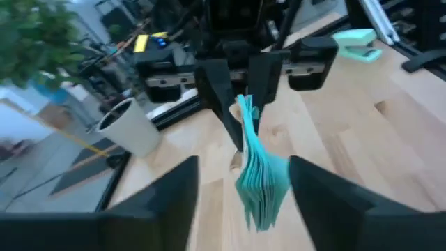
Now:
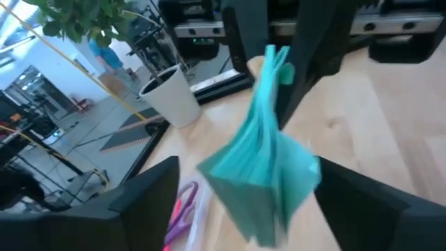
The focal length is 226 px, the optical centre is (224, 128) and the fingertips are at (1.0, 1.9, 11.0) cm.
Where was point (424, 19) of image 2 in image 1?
[316, 66]
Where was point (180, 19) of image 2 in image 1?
[149, 72]
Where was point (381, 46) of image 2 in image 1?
[294, 78]
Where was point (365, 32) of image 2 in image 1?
[286, 74]
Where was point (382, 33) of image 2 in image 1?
[296, 74]
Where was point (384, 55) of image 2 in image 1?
[298, 86]
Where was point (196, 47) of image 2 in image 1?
[163, 91]
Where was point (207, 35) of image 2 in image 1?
[176, 83]
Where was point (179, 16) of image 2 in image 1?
[149, 70]
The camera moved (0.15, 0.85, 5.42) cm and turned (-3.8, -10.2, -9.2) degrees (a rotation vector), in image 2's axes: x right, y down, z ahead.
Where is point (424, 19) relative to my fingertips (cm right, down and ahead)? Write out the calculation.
Match in image 1: (316, 66)
Lens distortion: small
Without the rotation = (316, 66) rotated by (3.8, 10.2, 9.2) degrees = (381, 63)
Parallax in y = 63 - 19 = 44 px
Pixels from centre = 63 - 128 = -65 px
Depth = (focal length × move down - pixels from centre × move ahead) / parallax = (226 × 0.85 - (-65) × 5.42) / 44 = (192.1 - (-352.3)) / 44 = 544.4 / 44 = 12.4 cm
Right of the camera = (x - centre x) × depth / focal length = (424 - 224) × 12.4 / 226 = 11.0 cm
Down from the camera = (y - centre y) × depth / focal length = (19 - 128) × 12.4 / 226 = -6.0 cm
Offset = (right, down, depth) - fingertips = (11.0, -6.0, 12.4) - (1.0, 1.9, 11.0) = (10.0, -7.9, 1.4) cm
Between the fingers? no
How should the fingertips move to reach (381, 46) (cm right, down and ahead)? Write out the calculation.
Match in image 1: (294, 78)
Lens distortion: small, but the point shifts too little to triangulate reliably
Estimated depth ≈ 16.0 cm
Right of the camera = (x - centre x) × depth / focal length = (381 - 224) × 16.0 / 226 = 11.1 cm
Down from the camera = (y - centre y) × depth / focal length = (46 - 128) × 16.0 / 226 = -5.8 cm
Offset = (right, down, depth) - fingertips = (11.1, -5.8, 16.0) - (1.0, 1.9, 11.0) = (10.1, -7.7, 5.0) cm
Between the fingers? no
